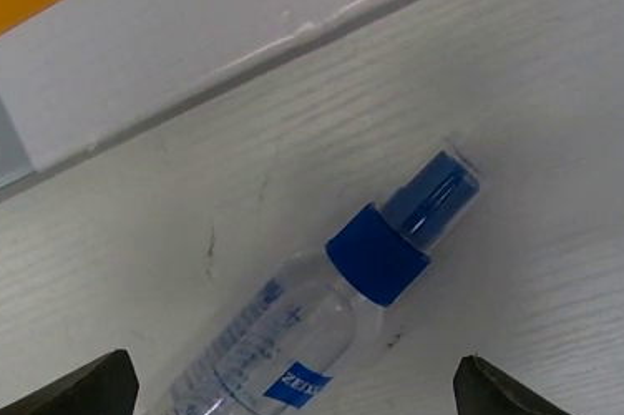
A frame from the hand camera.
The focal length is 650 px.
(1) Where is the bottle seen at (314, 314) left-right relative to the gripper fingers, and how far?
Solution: Right 0.5 cm.
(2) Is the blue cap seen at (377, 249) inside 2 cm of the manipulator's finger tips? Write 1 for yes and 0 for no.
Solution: 0
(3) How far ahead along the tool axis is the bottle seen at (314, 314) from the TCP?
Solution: 1.9 cm.
